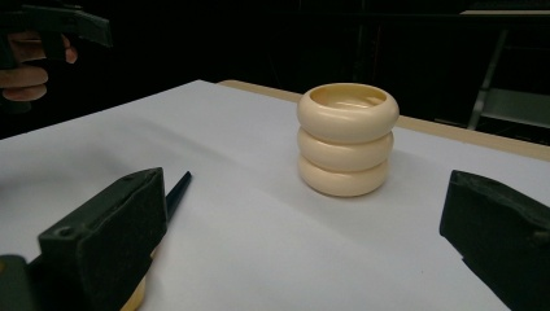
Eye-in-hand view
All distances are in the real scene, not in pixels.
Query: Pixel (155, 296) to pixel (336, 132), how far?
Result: Best guess: 0.203 meters.
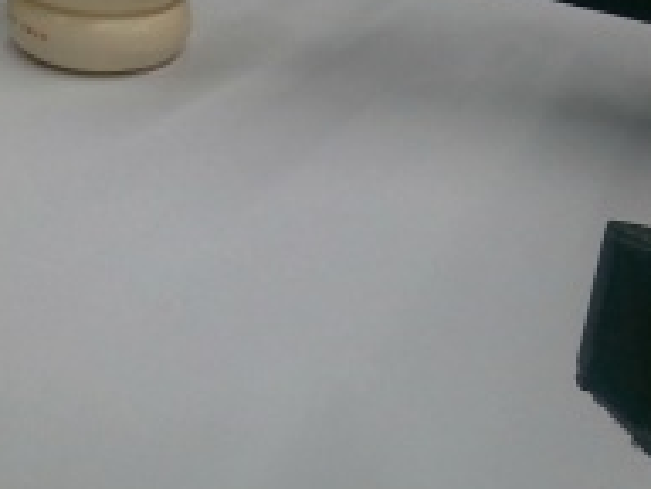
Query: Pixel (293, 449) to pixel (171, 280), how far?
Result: Best guess: 0.077 meters.
